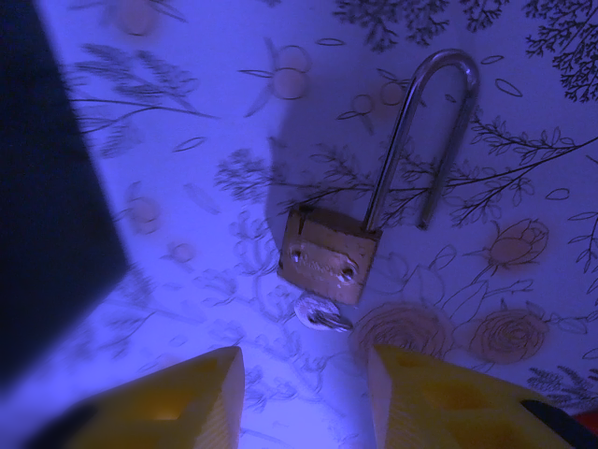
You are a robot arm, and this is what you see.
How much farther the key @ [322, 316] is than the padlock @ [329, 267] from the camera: 0.024 meters.
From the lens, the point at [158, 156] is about 0.119 meters away.
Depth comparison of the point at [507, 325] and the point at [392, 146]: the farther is the point at [507, 325].
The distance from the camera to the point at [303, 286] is 0.122 meters.
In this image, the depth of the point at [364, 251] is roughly 0.112 meters.
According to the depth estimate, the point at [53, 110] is 0.108 meters from the camera.
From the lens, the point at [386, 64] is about 0.104 meters away.
